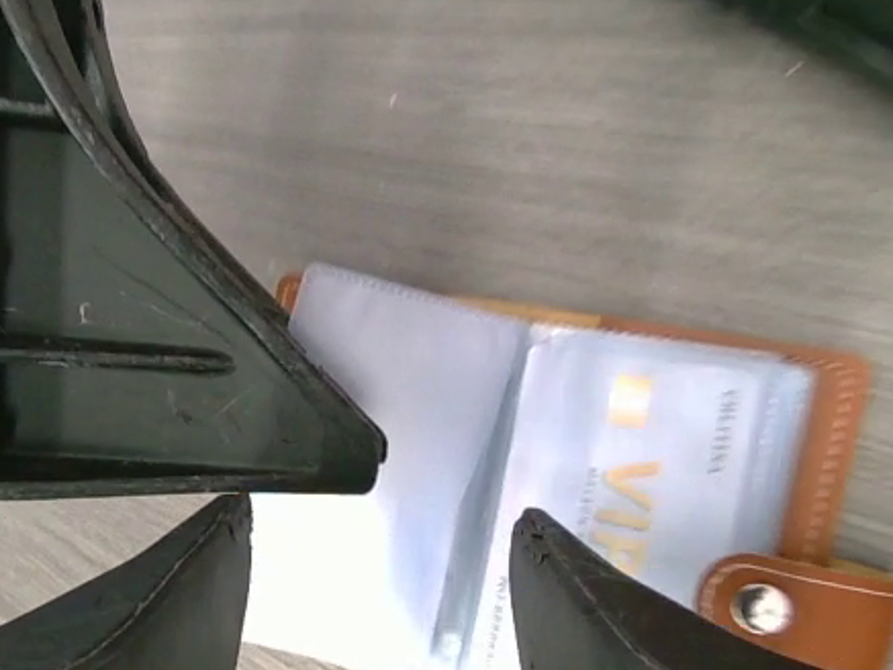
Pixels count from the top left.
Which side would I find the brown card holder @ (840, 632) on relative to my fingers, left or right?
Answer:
right
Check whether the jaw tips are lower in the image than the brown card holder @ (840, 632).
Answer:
no
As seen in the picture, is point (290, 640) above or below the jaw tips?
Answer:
below
